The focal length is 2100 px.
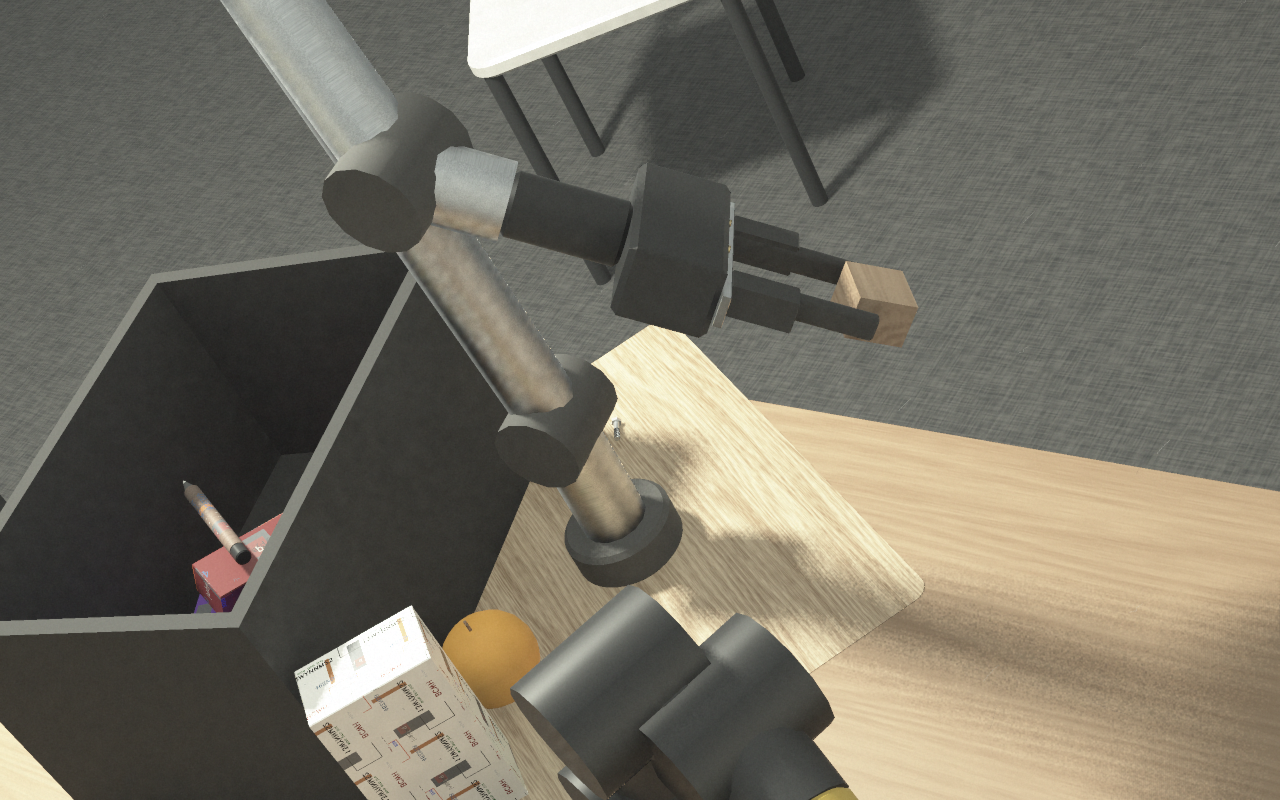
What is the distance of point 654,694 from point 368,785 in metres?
0.40

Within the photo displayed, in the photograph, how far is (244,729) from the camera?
59.69 inches

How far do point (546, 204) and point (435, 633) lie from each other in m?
0.46

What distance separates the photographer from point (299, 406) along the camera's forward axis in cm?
186.7

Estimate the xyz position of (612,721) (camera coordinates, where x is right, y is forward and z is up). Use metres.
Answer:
(-0.015, 1.117, -0.171)

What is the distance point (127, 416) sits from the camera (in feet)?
5.75

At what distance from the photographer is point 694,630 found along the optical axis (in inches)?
61.36

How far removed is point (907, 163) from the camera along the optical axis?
11.008 ft

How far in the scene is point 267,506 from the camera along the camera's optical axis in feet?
6.17

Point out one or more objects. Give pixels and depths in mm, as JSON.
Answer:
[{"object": "box", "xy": [406, 718], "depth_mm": 1432}, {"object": "block", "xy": [878, 299], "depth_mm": 1310}]

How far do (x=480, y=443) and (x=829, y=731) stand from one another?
0.41 meters

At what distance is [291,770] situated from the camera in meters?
1.54

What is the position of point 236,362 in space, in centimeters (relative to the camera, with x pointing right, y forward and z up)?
(-35.5, 184.7, 3.3)

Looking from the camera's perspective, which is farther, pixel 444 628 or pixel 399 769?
pixel 444 628

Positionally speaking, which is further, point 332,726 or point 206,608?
point 206,608

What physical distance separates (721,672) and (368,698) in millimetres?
367

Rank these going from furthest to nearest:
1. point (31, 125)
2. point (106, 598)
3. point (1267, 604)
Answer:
point (31, 125) → point (106, 598) → point (1267, 604)

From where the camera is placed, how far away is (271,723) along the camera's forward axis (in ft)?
4.92
